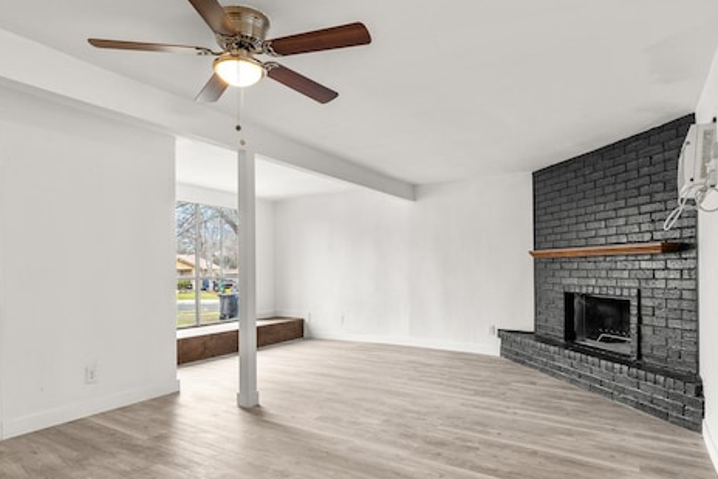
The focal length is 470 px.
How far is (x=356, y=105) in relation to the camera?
3.56 m

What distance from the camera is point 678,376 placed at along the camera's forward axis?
340 centimetres

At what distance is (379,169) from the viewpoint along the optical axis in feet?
19.0

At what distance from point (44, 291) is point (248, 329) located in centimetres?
148

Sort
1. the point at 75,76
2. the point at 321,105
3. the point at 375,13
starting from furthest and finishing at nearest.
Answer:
the point at 321,105
the point at 75,76
the point at 375,13

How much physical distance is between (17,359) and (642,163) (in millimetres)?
5155

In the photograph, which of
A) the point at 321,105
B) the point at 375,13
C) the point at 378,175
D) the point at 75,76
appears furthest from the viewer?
the point at 378,175

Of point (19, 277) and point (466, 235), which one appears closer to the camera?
point (19, 277)

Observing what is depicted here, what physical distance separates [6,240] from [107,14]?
1718 mm

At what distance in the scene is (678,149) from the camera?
387 centimetres

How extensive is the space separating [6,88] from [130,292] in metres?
1.66

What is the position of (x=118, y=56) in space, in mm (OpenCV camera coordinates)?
(-1425, -1077, 2754)

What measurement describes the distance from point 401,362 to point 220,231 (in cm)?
378

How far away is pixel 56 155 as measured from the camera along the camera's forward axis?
3296 millimetres

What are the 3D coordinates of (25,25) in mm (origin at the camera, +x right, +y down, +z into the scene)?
(-1735, -1109, 2412)

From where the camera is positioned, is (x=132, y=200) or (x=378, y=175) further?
(x=378, y=175)

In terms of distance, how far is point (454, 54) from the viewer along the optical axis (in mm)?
2760

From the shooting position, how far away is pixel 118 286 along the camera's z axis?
3.66 meters

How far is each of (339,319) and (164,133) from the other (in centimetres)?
450

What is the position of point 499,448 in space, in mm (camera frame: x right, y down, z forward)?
(847, 1280, 2810)

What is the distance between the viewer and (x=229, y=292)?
743 cm

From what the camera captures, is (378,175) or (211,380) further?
(378,175)

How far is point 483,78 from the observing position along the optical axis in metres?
3.10
